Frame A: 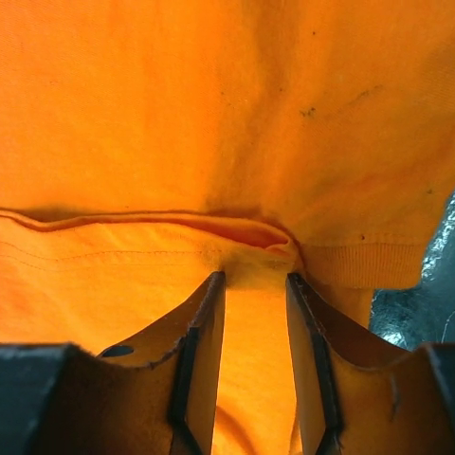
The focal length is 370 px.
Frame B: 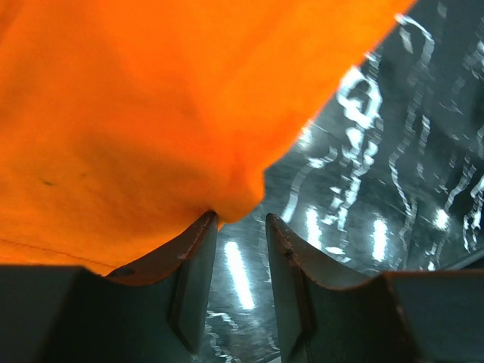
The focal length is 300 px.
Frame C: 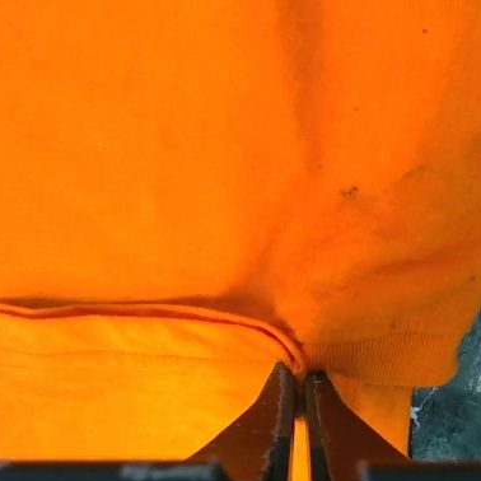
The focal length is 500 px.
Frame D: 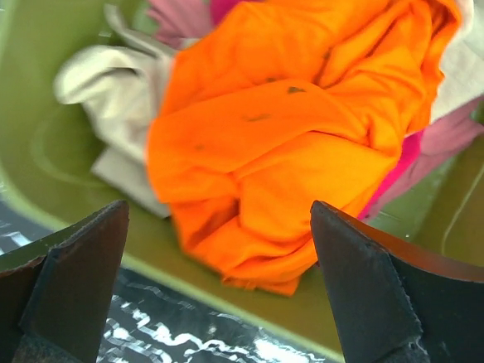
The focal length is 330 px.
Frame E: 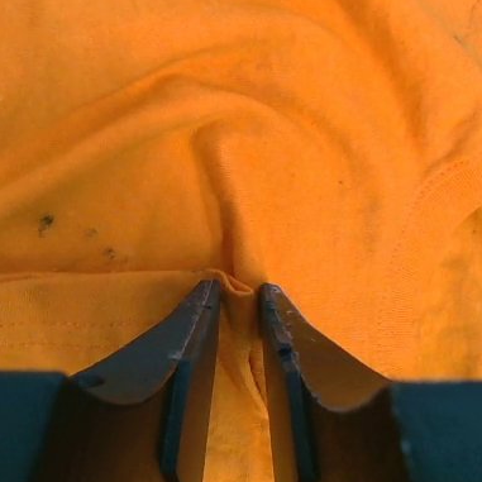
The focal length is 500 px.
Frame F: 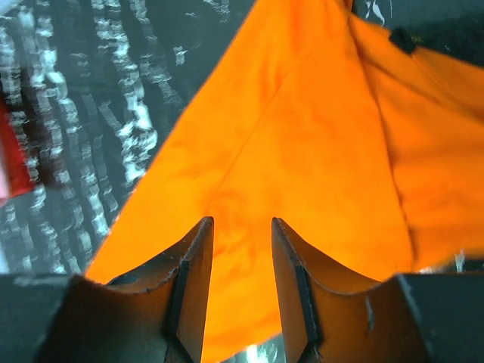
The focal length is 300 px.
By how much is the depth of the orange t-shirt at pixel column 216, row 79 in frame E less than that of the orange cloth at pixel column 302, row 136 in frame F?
8.8 cm

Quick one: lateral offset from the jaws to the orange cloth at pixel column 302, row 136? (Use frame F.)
4.9 cm to the right

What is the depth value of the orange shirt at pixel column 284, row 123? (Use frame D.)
20.0 cm

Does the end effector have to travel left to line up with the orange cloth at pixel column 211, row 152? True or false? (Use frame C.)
true

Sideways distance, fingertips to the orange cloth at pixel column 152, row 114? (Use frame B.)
3.5 cm to the left

